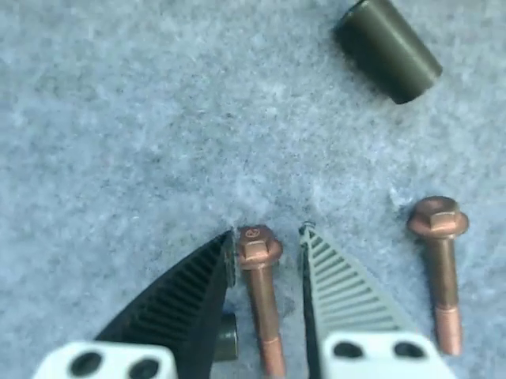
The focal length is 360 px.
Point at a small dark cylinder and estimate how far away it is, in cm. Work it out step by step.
Location: (228, 343)
Edge pixels: (226, 313), (226, 361)
Size in pixels = 361 - 313 = 48 px
True size ~ 1.8 cm
Depth = focal length * true size / size in pixels = 360 * 1.8 / 48 = 13.5 cm
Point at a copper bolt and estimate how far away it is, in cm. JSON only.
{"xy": [258, 246], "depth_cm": 12.9}
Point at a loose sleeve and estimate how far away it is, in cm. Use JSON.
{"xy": [390, 49], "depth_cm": 11.2}
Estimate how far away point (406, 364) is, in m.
0.07
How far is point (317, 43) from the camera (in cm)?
12.5
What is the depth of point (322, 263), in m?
0.10
